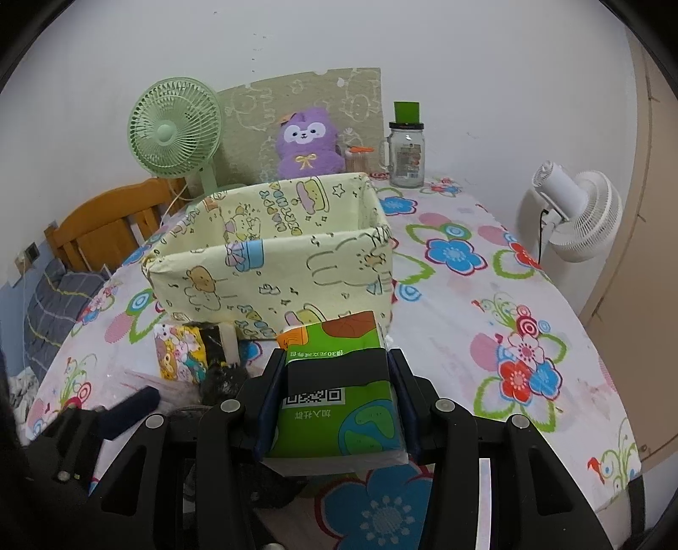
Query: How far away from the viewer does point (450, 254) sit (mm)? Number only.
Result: 302
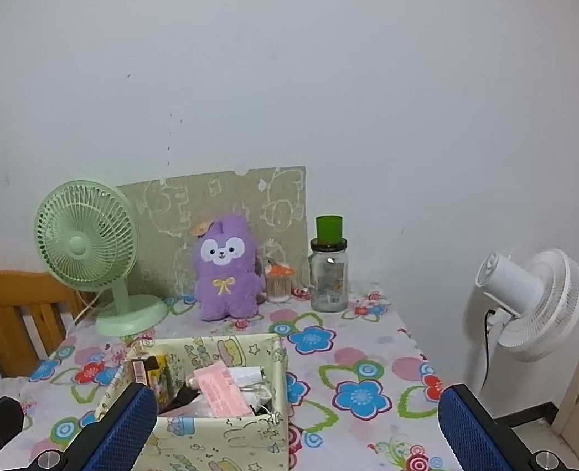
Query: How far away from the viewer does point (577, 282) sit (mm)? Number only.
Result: 539
